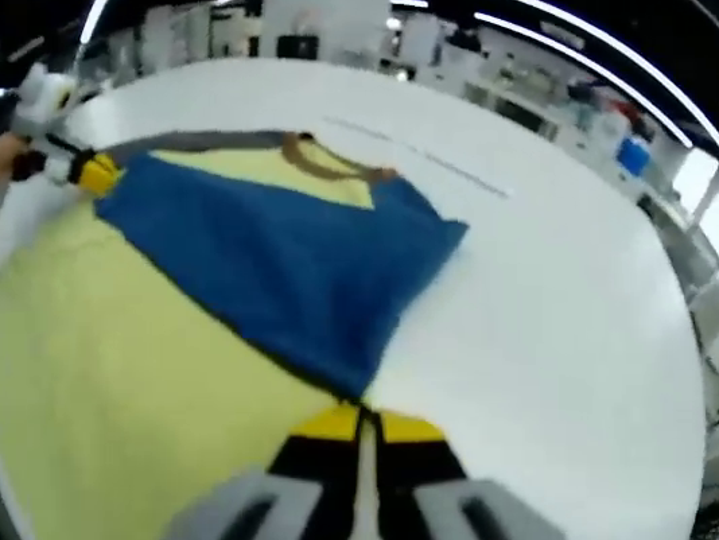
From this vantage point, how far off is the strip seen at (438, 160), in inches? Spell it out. Thirteen inches
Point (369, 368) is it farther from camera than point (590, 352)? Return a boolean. False
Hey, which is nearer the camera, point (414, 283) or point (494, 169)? Point (414, 283)
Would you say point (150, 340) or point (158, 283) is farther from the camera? Point (158, 283)
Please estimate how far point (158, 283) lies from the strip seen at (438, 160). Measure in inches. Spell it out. Thirteen inches
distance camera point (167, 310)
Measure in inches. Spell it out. Five inches
